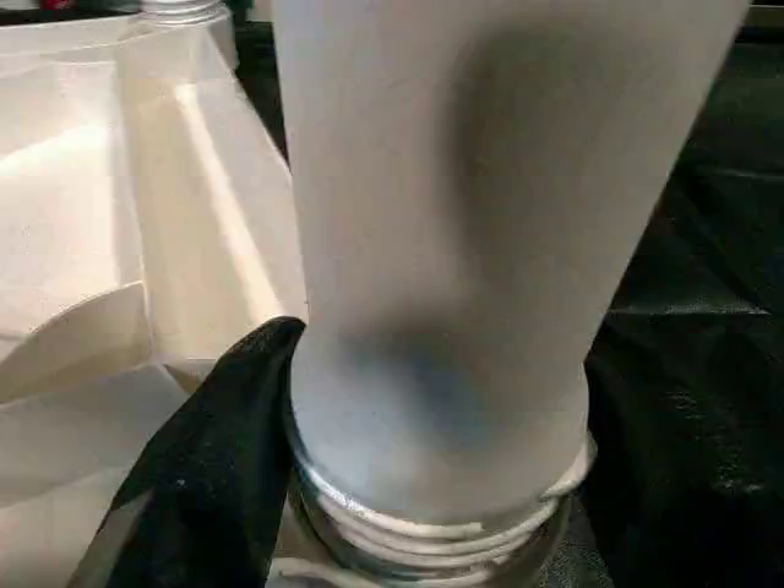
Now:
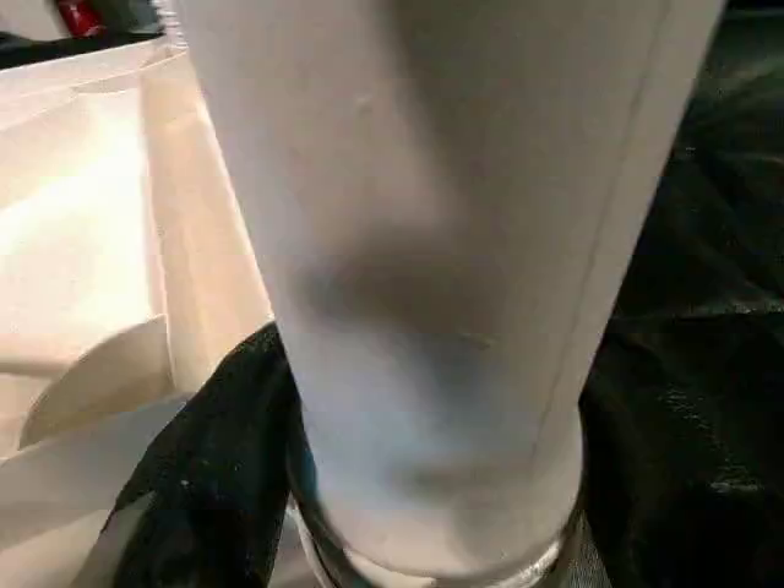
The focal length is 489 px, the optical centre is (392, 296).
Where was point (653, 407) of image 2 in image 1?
on the gripper
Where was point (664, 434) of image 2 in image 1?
on the gripper
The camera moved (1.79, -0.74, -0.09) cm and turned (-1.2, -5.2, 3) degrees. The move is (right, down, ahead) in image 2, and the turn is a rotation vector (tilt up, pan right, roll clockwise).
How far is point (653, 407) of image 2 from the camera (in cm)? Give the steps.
Match in image 1: it moves with the camera, so can't triangulate
Depth by eye ≈ 7.0 cm
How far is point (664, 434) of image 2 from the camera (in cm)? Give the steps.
Match in image 1: it moves with the camera, so can't triangulate
Depth by eye ≈ 6.6 cm
